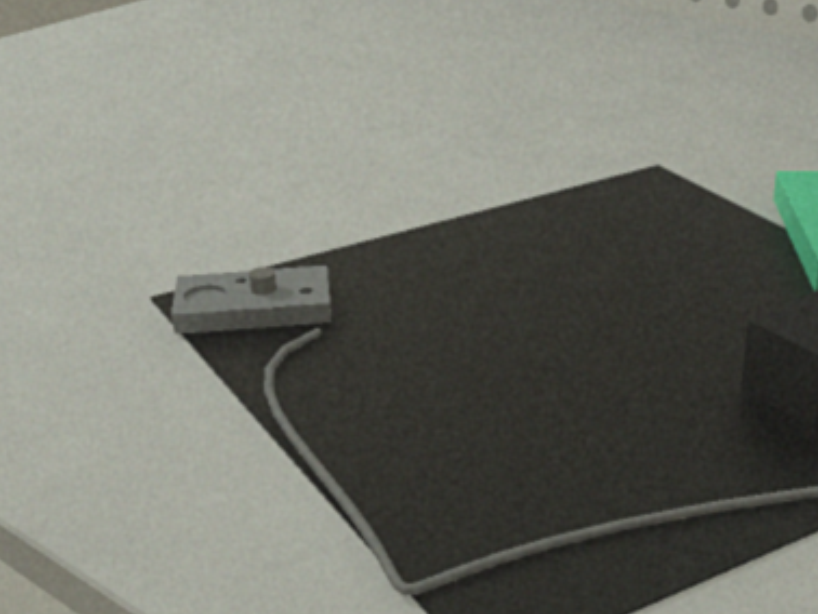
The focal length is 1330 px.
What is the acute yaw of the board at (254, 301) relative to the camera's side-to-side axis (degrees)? 5
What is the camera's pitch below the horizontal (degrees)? 27
